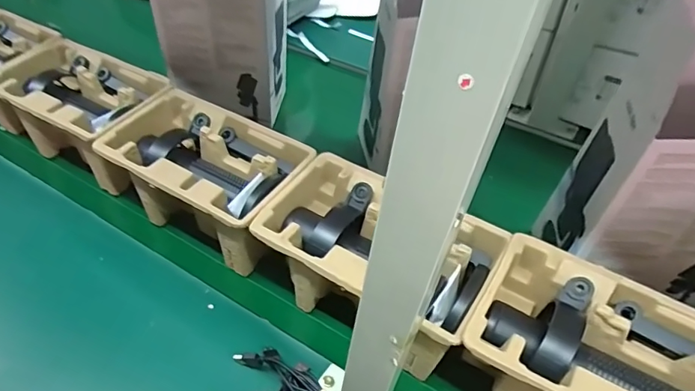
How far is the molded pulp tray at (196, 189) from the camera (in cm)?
60.1
